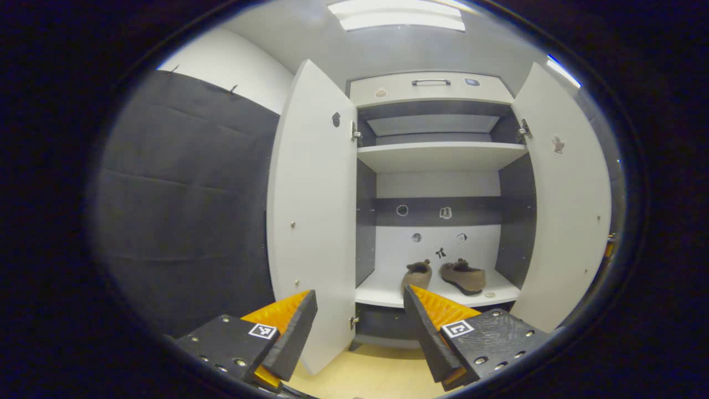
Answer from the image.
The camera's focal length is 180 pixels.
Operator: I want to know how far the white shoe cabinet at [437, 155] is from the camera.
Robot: Maybe 43.9 cm.
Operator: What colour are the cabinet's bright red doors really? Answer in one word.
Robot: White
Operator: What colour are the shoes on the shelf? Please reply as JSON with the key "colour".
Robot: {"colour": "brown"}
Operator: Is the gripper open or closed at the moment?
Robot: It's open
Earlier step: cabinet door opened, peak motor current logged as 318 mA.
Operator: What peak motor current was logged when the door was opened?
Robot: 318 mA
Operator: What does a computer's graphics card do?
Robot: It processes and produces the images shown on the screen.
